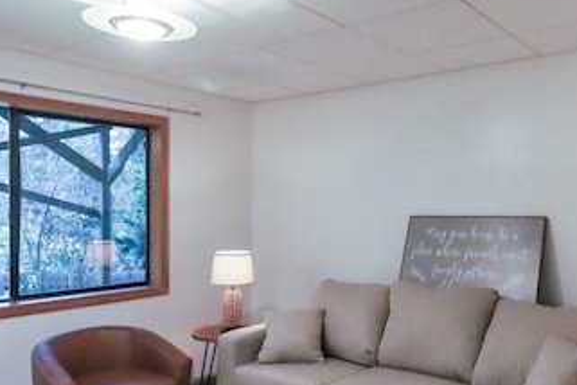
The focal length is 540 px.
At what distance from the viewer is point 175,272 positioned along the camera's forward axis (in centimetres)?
434

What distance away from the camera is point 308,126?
4510mm

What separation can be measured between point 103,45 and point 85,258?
5.07 ft

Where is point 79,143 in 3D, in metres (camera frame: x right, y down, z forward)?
(-1.47, -0.34, 4.10)

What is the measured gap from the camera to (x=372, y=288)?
138 inches

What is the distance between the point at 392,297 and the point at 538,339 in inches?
37.5

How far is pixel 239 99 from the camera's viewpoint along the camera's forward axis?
15.9 feet

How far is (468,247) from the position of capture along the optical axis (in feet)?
11.2

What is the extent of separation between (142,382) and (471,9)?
8.71 ft

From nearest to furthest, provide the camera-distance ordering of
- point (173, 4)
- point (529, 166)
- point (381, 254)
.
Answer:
point (173, 4)
point (529, 166)
point (381, 254)

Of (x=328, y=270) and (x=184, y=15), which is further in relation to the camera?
(x=328, y=270)

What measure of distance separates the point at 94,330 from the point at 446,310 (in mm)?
2185

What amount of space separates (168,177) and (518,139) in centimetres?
257

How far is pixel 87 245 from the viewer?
161 inches

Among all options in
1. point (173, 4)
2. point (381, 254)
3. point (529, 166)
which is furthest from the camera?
point (381, 254)

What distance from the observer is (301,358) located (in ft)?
10.7

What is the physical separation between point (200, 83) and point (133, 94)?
1.59 feet

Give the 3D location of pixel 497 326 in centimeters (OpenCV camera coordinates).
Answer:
(116, 74, 283)

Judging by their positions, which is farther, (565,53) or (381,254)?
(381,254)

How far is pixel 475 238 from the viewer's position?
11.2 ft

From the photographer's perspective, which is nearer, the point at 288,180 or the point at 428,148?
the point at 428,148

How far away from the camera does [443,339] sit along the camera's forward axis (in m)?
2.96

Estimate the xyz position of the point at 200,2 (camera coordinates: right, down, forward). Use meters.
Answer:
(-0.39, -0.86, 2.62)
